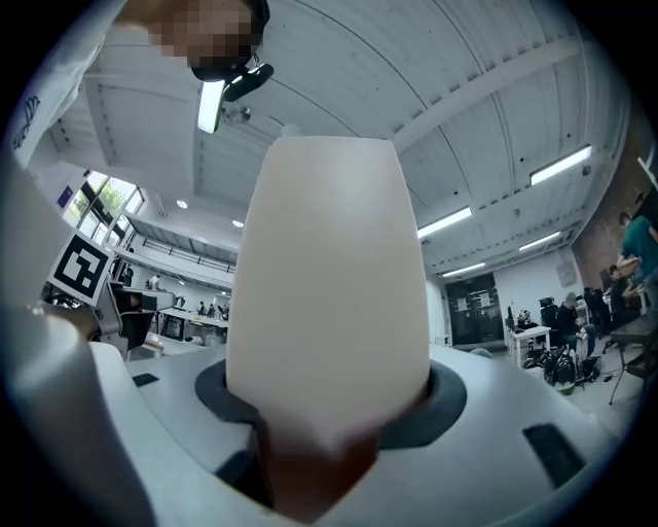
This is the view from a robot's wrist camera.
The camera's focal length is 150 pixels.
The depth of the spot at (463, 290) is 4313 mm.
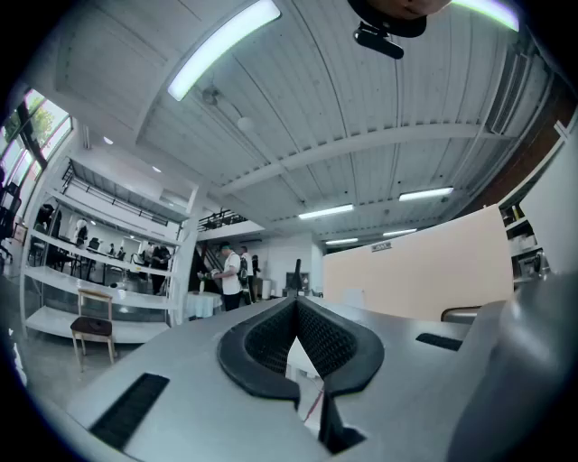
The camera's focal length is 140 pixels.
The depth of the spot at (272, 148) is 1893 mm.
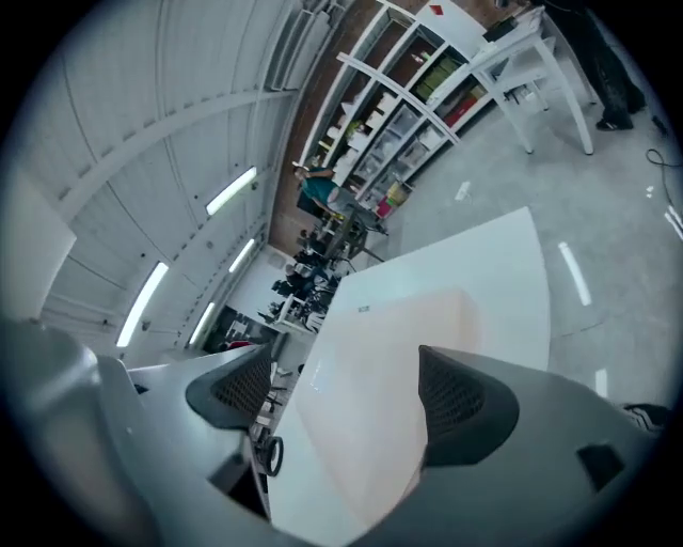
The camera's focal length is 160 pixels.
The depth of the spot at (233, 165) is 2306 mm.
